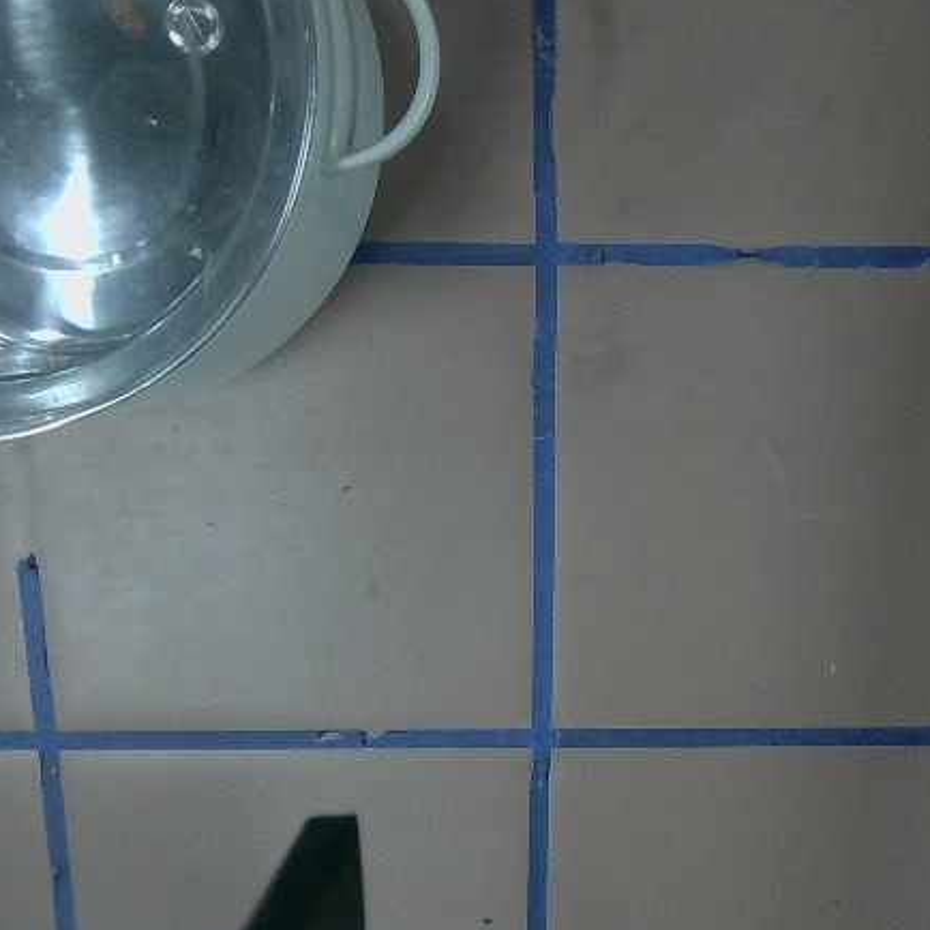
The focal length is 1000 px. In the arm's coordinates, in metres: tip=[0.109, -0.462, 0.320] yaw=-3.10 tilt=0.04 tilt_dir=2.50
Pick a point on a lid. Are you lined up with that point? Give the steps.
Lid: at (103, 112)
Where the gripper would land: (588, 501)
Error right in the image ≈ -0.190 m
Error up in the image ≈ 0.172 m
Image right, in the arm's axes = (cos(yaw), sin(yaw)) = (cos(-3.10), sin(-3.10)) = (-0.999, -0.042)
Image up, in the arm's axes = (-sin(yaw), cos(yaw)) = (0.042, -0.999)
Move = error right · image right + error up · image up = -0.190 · (-0.999, -0.042) + 0.172 · (0.042, -0.999) = (0.197, -0.164) m
New position = tip + move = (0.109, -0.462) + (0.197, -0.164) = (0.306, -0.626) m
Length of the move = √(0.197² + (-0.164)²) = 0.256 m
Lined up (within 0.02 m)? 0.256 ≥ 0.02, so no
